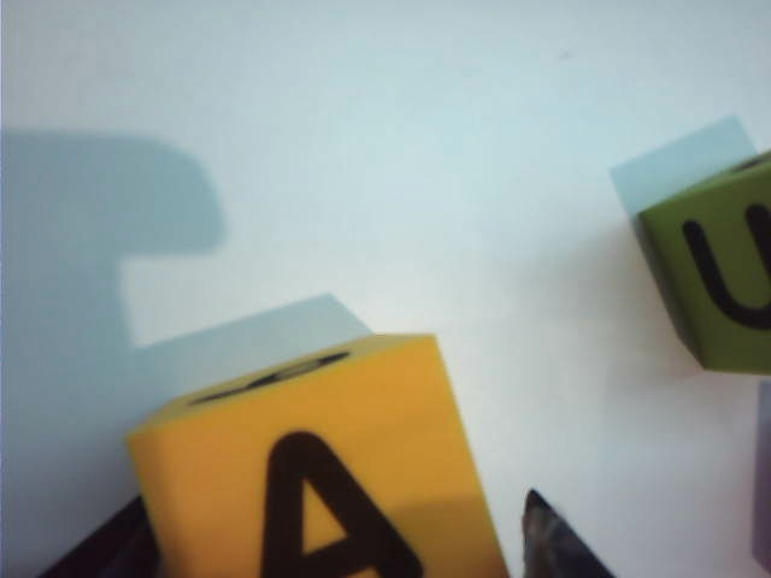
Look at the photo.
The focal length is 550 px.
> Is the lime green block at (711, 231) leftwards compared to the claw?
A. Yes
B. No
B
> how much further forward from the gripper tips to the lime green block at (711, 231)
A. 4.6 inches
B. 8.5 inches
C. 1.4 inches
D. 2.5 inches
D
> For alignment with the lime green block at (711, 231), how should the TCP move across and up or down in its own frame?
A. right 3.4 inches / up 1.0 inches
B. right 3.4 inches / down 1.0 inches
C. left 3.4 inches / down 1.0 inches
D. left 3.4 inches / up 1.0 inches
A
